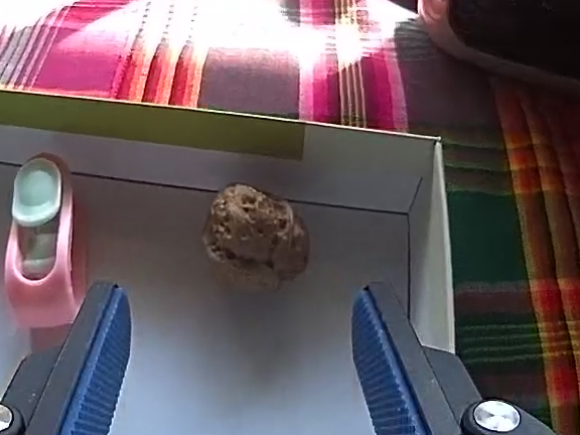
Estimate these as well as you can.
Which side of centre, right or left, is the only one the pink clip is absent from?
A) right
B) left
A) right
To tow the pink clip over to the brown wrinkled nut located at (253, 238), which way should the robot drag it, left or right?
A) left
B) right
B) right
